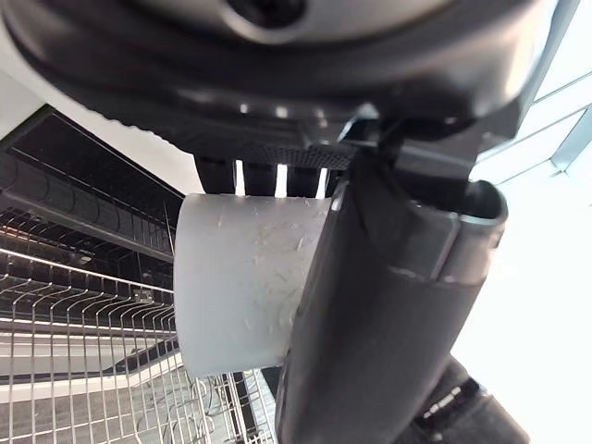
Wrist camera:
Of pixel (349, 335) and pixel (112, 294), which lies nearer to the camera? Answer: Pixel (349, 335) is closer to the camera.
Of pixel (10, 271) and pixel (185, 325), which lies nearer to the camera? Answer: Pixel (185, 325) is closer to the camera.
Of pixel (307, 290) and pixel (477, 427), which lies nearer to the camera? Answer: Pixel (307, 290) is closer to the camera.
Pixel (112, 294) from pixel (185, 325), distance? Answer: I get 0.327 meters.
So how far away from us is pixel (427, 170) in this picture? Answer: Its depth is about 0.057 meters.
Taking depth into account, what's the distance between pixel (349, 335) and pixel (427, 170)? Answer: Just about 0.039 meters.
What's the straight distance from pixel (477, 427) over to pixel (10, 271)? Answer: Around 0.389 meters, point to point.
